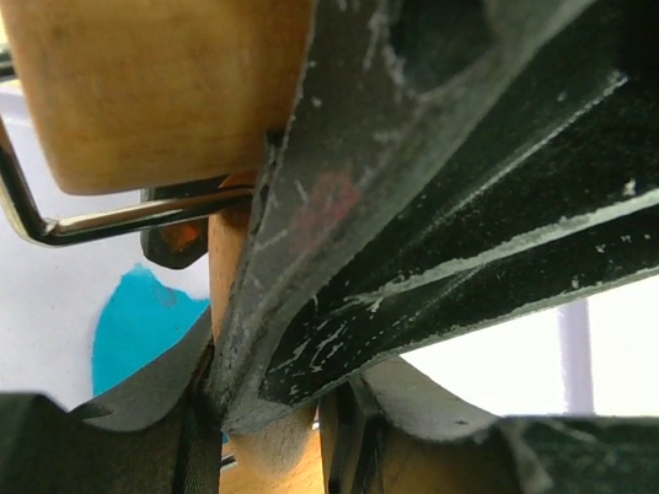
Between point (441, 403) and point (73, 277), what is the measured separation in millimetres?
146

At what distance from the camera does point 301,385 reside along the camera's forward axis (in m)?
0.08

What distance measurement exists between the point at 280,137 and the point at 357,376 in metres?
0.05

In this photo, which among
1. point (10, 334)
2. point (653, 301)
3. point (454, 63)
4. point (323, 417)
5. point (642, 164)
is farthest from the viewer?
point (653, 301)

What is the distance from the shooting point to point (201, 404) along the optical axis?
7.6 cm

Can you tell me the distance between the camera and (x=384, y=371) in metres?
0.10

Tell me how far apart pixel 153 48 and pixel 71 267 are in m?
0.15

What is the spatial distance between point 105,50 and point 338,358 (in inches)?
2.01

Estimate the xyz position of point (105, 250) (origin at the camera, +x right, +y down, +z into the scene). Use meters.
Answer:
(-0.081, 0.001, 0.185)

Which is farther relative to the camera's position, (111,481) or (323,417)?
(323,417)

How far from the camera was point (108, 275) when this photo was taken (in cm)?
18.4

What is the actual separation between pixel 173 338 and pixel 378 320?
0.436 feet

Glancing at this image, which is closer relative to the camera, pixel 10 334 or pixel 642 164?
pixel 642 164

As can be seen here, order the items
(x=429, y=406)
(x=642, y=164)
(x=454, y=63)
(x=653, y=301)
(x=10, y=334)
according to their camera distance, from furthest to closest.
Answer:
(x=653, y=301), (x=10, y=334), (x=429, y=406), (x=642, y=164), (x=454, y=63)

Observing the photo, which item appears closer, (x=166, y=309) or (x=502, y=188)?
(x=502, y=188)

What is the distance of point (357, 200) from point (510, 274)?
0.121ft

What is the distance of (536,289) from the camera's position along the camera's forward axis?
0.07 metres

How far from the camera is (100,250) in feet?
0.61

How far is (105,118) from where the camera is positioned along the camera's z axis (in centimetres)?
4.9

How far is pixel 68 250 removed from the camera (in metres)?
0.18

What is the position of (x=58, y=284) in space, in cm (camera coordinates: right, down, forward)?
(-9.5, 1.3, 17.8)

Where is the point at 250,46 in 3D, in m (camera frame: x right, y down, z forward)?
(-0.008, -0.019, 0.050)

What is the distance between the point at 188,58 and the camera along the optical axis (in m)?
0.05
